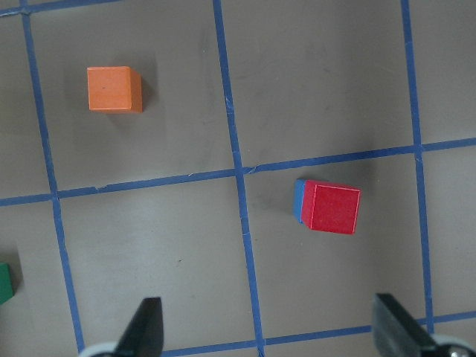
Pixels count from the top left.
The lateral correction needed for the red block at pixel (x=329, y=204) is to the right.
From the fingertips, the distance to the green block at pixel (x=5, y=282) comes to 0.439 meters.
The distance between the lens and the red block at pixel (x=329, y=204) is 0.361 meters.
The tool-frame vertical offset from the gripper line to the red block at pixel (x=329, y=204) comes out to 0.009 meters up.
